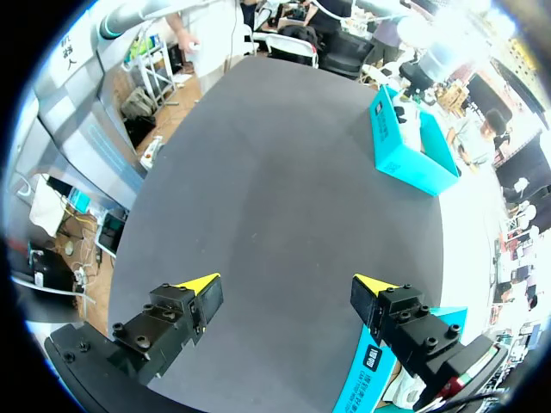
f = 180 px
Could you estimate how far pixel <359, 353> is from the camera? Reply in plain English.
Pixel <359, 353> is at a depth of 0.303 meters.
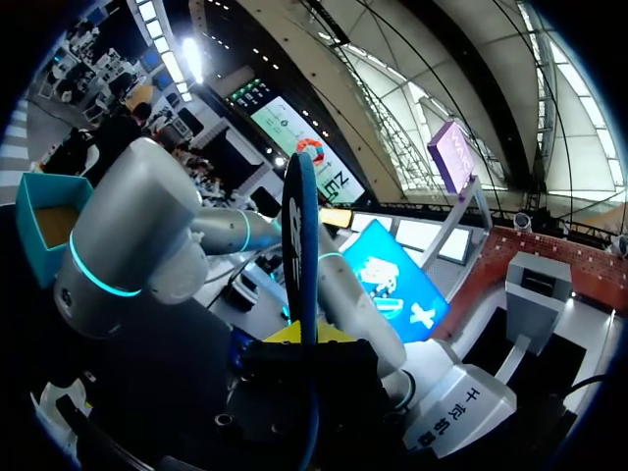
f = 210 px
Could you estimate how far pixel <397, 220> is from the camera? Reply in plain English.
Pixel <397, 220> is at a depth of 3.951 meters.
